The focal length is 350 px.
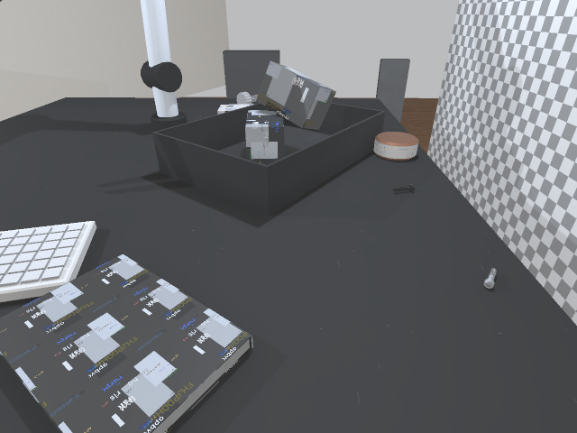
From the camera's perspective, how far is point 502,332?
12.73 inches

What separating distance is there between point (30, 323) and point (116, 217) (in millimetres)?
213

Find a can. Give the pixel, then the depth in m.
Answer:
(396, 145), 0.677 m

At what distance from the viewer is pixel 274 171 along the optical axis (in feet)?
1.599

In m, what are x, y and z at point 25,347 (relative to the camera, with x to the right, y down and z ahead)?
(-0.217, 0.108, 0.290)

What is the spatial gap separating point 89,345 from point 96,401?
0.187 ft

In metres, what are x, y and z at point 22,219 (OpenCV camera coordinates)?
(-0.379, 0.004, 0.500)

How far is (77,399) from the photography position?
25.1cm

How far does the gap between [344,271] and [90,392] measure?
0.855 feet

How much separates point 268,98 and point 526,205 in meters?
0.565

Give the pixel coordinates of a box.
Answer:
[295, 96]

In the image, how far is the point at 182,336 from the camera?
0.982 ft

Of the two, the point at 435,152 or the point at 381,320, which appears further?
the point at 435,152

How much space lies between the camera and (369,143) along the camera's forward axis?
71.6 centimetres

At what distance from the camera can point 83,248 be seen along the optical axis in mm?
420

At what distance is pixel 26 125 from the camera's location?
0.910 meters

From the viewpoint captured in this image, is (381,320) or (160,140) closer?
(381,320)

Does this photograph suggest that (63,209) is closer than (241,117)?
Yes

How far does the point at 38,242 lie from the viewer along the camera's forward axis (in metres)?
0.422
